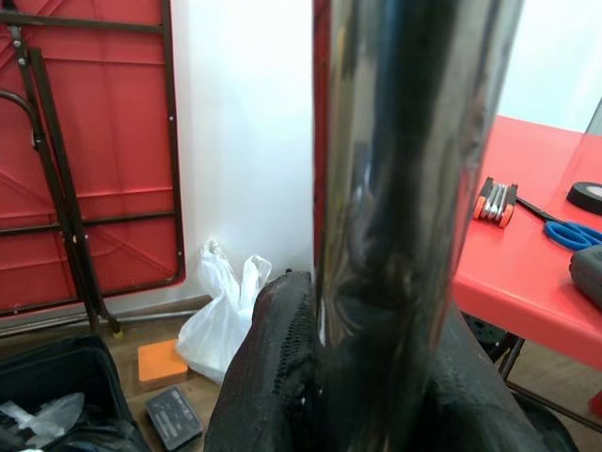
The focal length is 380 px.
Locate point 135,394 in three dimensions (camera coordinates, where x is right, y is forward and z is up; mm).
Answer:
(-405, 942, -426)

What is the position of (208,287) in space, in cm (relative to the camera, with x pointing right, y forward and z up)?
(-25.2, 105.2, -18.3)

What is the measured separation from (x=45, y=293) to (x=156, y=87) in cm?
55.6

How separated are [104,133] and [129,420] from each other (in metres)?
0.570

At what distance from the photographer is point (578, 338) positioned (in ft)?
1.000

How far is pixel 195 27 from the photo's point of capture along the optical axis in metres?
0.850

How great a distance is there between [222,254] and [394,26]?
45.28 inches

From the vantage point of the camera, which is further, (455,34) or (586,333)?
(586,333)

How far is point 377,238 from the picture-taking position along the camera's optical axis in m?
0.062

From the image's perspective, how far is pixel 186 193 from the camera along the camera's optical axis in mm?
1029

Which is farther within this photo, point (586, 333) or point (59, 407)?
point (59, 407)

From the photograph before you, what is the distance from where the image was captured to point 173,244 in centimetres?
100.2

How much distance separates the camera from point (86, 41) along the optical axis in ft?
2.407

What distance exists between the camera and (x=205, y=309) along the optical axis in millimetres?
1016

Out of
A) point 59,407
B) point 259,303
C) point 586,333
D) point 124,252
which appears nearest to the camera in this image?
point 259,303

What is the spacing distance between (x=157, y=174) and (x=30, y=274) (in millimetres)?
367

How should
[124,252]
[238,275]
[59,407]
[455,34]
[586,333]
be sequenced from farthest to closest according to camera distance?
[238,275] → [124,252] → [59,407] → [586,333] → [455,34]

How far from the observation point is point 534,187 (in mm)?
569

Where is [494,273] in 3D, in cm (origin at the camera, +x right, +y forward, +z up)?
(18.1, 35.6, -4.9)

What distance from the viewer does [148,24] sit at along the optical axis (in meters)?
0.764

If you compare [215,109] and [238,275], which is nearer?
[215,109]

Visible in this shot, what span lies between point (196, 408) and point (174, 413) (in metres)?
0.068

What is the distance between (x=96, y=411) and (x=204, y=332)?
0.314 meters
